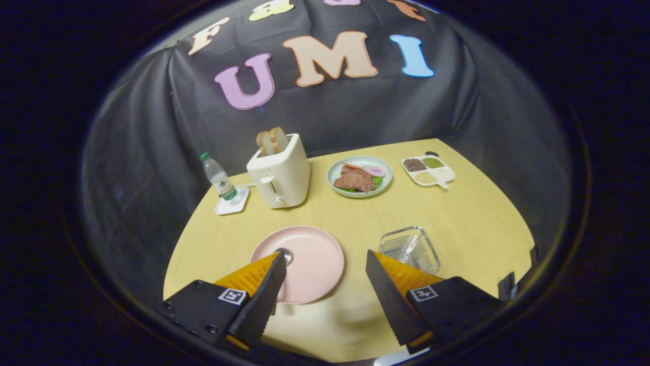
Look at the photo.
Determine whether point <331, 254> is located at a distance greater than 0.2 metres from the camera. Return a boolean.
true
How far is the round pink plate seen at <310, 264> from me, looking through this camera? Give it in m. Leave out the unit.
0.322
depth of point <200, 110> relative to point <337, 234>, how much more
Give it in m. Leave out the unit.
0.188
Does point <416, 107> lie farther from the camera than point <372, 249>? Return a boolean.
true
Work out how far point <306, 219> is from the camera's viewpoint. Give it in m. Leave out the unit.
0.441
